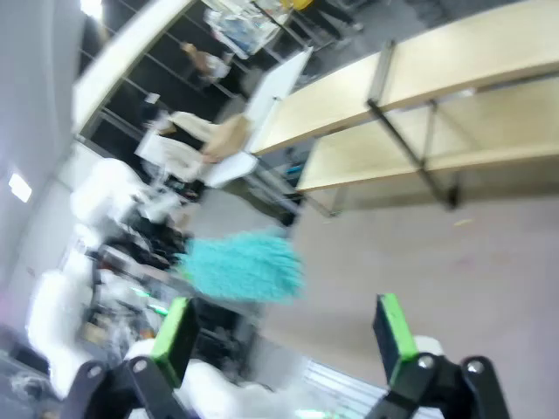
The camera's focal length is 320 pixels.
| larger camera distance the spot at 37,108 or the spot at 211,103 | the spot at 211,103 |
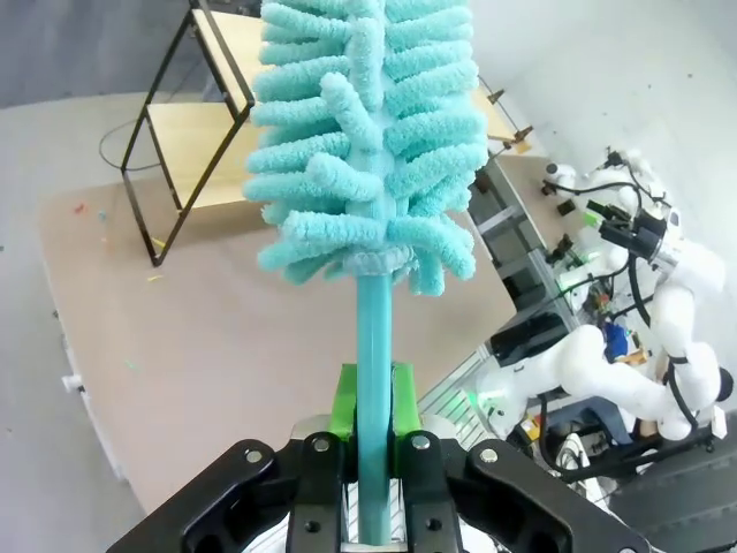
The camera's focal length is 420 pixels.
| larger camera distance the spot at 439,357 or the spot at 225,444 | the spot at 439,357 |
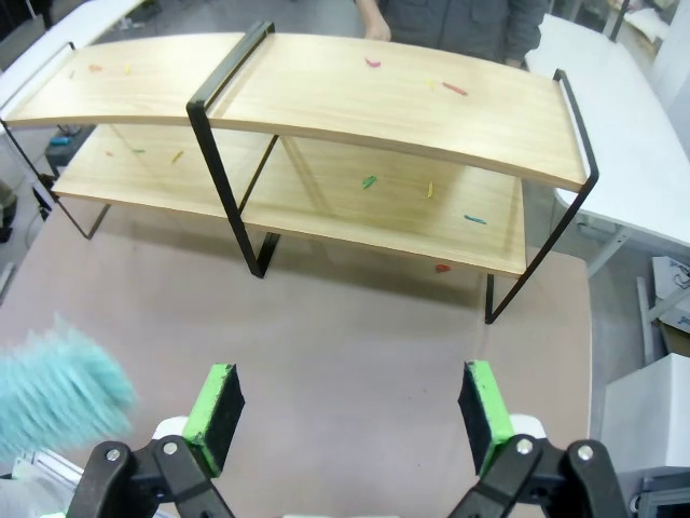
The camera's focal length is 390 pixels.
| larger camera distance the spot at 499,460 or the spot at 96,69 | the spot at 96,69 |
